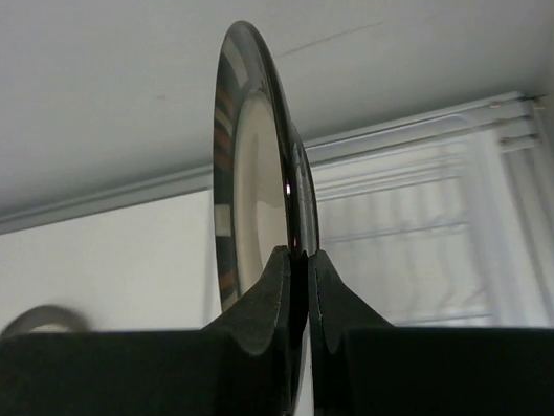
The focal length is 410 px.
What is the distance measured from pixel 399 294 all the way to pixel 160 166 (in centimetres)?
44.7

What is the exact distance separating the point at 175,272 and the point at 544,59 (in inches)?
22.74

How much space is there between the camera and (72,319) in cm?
66.4

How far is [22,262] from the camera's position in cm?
76.4

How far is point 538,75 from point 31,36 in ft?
2.029

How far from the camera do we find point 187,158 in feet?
2.266

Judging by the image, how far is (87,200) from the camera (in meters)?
0.767

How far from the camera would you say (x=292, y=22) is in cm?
45.1

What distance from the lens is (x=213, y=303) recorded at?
0.577 m

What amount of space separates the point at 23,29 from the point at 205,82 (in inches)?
7.95

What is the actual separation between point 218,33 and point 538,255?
0.440 m

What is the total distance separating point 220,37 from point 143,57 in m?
0.099

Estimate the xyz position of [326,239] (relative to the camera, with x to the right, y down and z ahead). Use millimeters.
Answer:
(65, 41, 543)

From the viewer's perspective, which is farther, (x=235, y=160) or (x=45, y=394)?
(x=235, y=160)

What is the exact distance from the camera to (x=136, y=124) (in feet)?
2.009

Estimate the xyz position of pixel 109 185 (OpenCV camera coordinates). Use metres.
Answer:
(-0.302, -0.040, 0.766)

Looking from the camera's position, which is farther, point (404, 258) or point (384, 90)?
point (384, 90)

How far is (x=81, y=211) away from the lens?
29.99 inches

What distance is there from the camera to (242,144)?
0.210 meters

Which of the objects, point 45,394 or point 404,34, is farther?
point 404,34

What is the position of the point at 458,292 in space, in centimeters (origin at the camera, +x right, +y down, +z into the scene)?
(20.6, 9.7, 45.6)

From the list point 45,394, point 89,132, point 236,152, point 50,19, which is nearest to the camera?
point 45,394

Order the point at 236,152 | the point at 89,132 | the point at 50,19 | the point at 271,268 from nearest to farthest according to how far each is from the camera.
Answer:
the point at 271,268 < the point at 236,152 < the point at 50,19 < the point at 89,132
